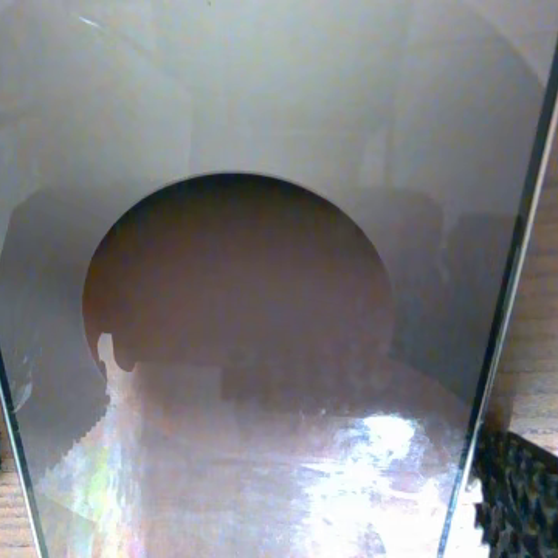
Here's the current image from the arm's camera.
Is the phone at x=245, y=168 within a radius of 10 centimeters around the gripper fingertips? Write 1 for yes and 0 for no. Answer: 1
